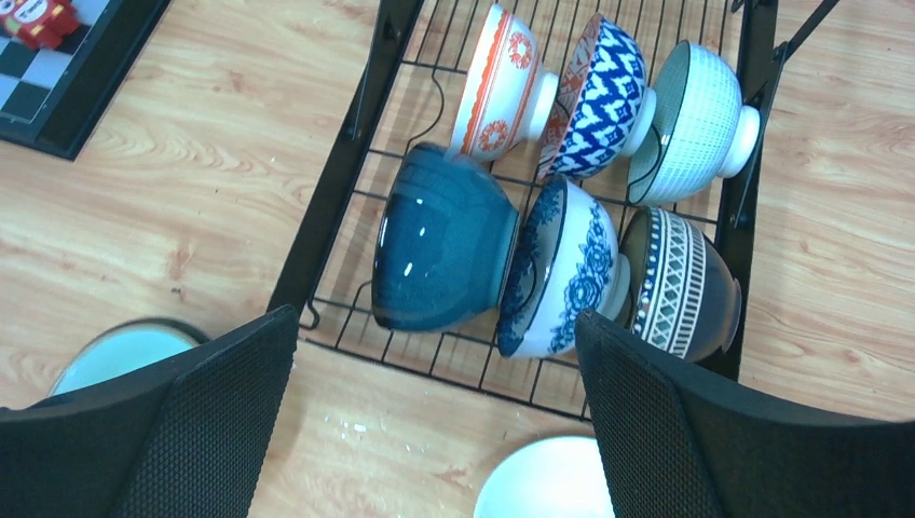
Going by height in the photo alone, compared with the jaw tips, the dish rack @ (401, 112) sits higher.
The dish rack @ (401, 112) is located 30.8 centimetres from the end effector's fingertips.
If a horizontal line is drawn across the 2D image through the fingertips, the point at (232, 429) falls below it.
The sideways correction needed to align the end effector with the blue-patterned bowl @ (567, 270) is 6.4 centimetres right.
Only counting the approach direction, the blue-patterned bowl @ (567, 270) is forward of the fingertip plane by 6.7 centimetres.
